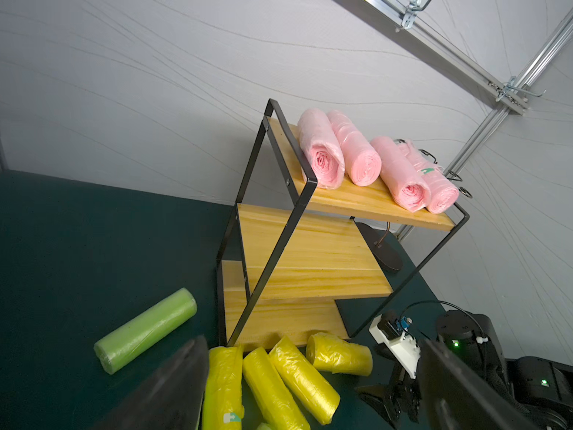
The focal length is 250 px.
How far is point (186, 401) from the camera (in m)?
0.084
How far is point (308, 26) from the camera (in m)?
0.530
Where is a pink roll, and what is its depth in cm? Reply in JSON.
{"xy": [364, 164], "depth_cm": 32.4}
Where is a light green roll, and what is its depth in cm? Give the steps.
Pixel: (144, 330)
Endpoints: (137, 316), (155, 343)
Apparent span = sqrt((155 - 137)**2 + (343 - 316)**2) = 32 px
True span ~ 4.8 cm
Depth = focal length * true span / apparent span = 250 * 4.8 / 32 = 37.5 cm
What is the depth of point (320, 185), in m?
0.283
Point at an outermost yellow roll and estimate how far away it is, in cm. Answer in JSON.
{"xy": [309, 386], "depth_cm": 41.3}
